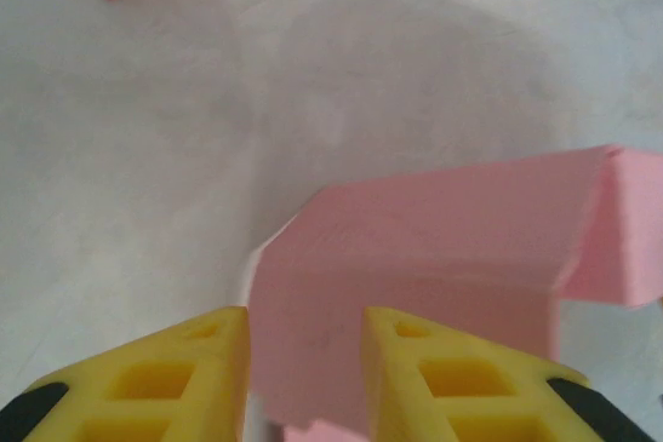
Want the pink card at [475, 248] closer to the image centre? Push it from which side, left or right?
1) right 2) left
1)
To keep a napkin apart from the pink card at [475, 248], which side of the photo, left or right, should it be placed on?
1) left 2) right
1)
